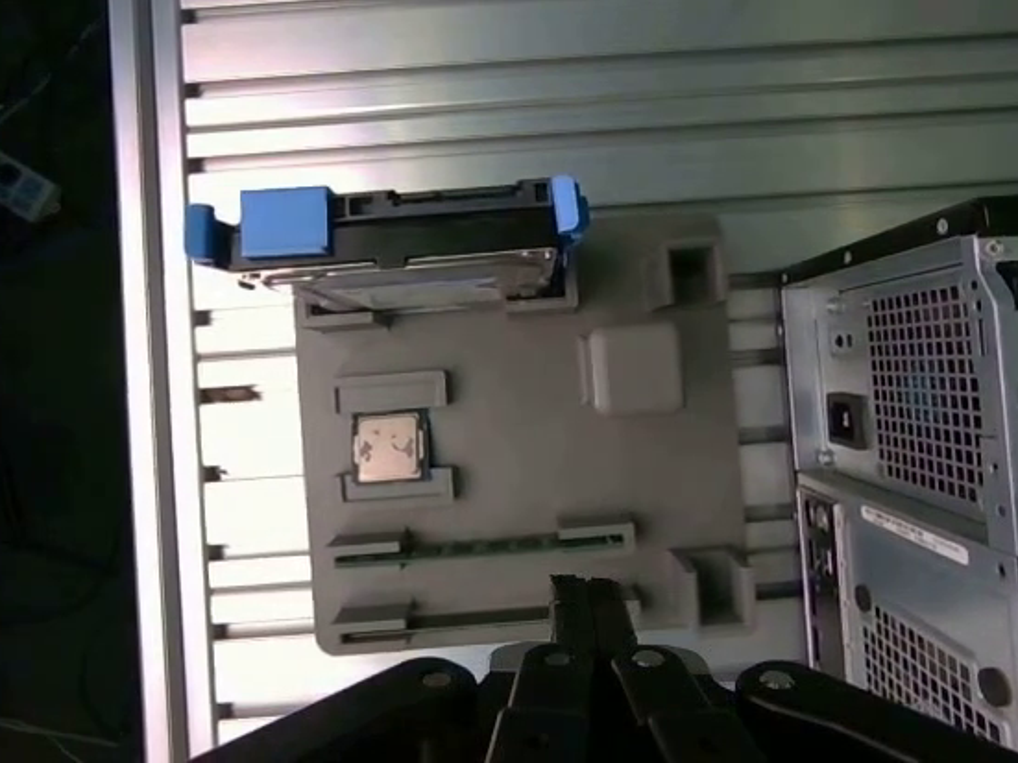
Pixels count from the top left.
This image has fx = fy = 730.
Question: Does the grey moulded plastic fixture tray or the black rectangular hard-drive disk sit farther from the camera? Use a full sentence.
Answer: Comparing how far the grey moulded plastic fixture tray and the black rectangular hard-drive disk are from the camera, the farther is the grey moulded plastic fixture tray.

Question: How wide do my fingers need to spread to hold the small square silver processor chip? Use a full sentence.
Answer: Measured across, the small square silver processor chip comes to 3.5 cm.

Question: Tell which is farther away: the ribbed aluminium table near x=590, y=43 or the metal computer case. Use a full sentence.
Answer: Depth comparison of the ribbed aluminium table and the metal computer case: the farther is the ribbed aluminium table.

Question: At what distance from the camera does the small square silver processor chip appear? Use a full sentence.
Answer: The small square silver processor chip is at a depth of 35.6 cm.

